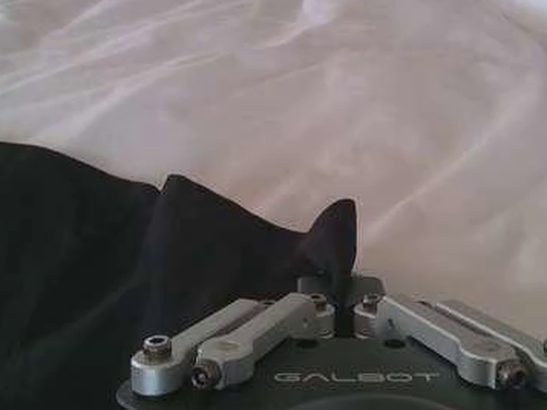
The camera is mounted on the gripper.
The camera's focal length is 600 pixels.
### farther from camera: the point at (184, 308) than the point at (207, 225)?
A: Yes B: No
B: No

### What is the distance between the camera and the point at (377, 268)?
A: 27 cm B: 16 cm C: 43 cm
A: 27 cm

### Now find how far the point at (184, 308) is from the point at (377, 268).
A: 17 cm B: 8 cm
B: 8 cm

